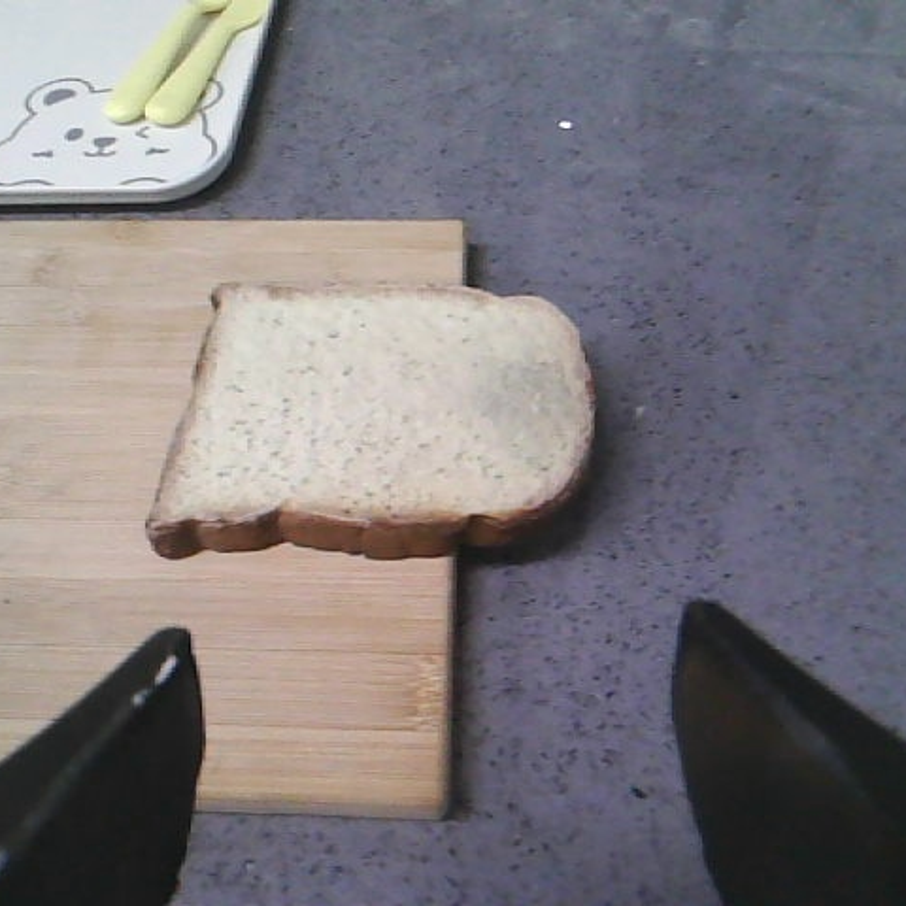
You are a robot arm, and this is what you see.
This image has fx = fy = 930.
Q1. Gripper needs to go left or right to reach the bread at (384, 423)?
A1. Left, I think.

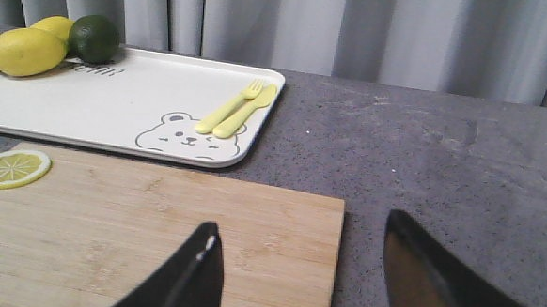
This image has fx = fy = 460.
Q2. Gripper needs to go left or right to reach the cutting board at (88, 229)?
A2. Left, I think.

